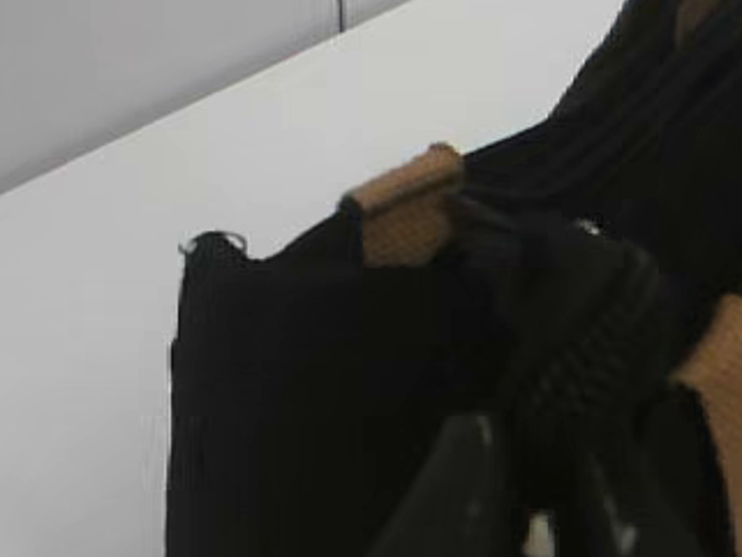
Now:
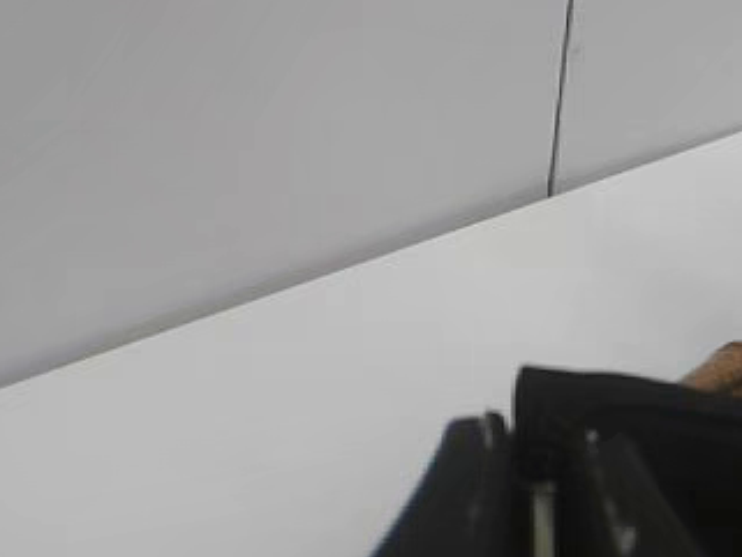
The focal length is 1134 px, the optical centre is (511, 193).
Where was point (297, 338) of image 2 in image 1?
[73, 217]
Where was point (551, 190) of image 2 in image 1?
[344, 23]
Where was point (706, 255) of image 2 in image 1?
[514, 69]
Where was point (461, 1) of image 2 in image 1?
out of view
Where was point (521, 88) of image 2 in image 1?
out of view
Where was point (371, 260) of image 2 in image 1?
[149, 122]
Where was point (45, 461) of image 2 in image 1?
out of view
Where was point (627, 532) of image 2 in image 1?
on the gripper
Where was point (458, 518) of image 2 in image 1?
on the gripper
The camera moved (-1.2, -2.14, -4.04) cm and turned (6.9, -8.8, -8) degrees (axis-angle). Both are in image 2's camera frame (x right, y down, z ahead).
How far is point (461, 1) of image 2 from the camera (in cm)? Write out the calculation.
Same point in image 1: out of view, so can't triangulate
Depth by eye ≈ 57.6 cm
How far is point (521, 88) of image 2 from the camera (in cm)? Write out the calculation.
Same point in image 1: out of view, so can't triangulate
Depth by eye ≈ 63.1 cm
